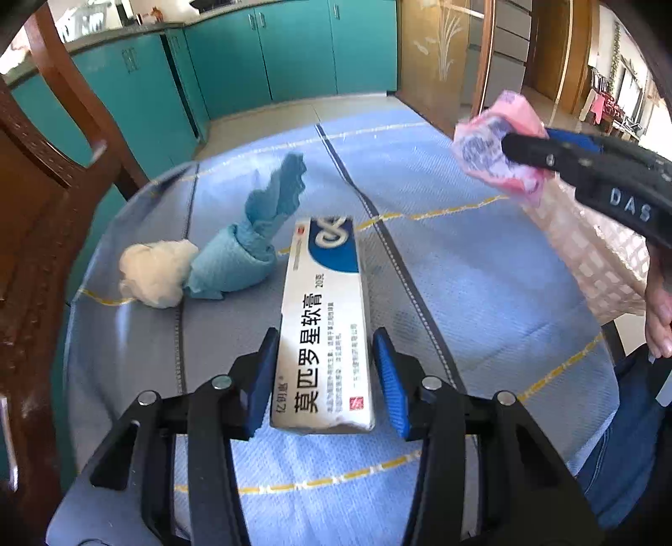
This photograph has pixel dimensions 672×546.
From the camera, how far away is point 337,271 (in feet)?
0.439

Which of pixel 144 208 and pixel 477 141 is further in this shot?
pixel 144 208

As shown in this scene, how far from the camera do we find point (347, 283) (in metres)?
0.128

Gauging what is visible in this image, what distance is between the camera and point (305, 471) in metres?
0.105

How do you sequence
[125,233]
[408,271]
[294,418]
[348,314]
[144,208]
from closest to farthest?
[294,418], [348,314], [408,271], [125,233], [144,208]

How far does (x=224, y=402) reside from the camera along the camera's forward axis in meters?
0.068

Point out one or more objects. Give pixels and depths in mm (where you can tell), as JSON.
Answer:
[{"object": "blue cloth", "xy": [252, 247], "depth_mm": 149}, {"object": "pink bag", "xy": [495, 146], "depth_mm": 117}, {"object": "blue tablecloth", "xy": [440, 260], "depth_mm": 168}, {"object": "cream paper wad", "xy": [156, 273], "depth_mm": 139}, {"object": "basket", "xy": [600, 252]}]

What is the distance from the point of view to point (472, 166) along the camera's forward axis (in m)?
0.135

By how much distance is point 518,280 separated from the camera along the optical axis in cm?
14.9

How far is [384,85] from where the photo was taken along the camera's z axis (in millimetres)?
1358

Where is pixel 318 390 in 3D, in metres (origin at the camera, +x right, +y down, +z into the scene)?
(-0.003, 0.047, 0.093)

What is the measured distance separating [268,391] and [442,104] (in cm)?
143.0

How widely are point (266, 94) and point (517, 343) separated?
169.7 centimetres

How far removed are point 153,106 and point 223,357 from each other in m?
1.022

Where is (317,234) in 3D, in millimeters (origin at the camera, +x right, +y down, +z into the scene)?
(-5, -21, 155)

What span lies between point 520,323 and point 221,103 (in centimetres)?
173.7

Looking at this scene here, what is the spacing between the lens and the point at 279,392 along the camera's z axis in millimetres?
93

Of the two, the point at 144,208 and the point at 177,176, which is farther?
the point at 177,176
